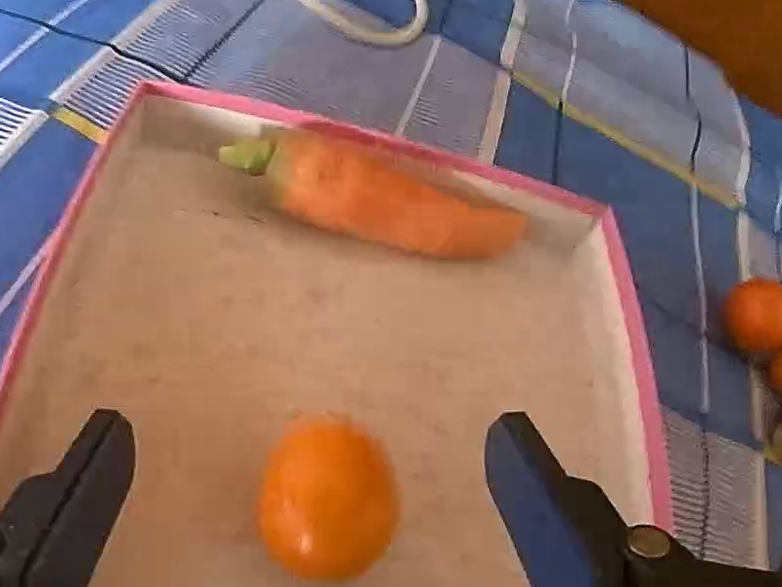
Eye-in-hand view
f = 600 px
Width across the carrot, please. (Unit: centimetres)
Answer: 2.7 centimetres
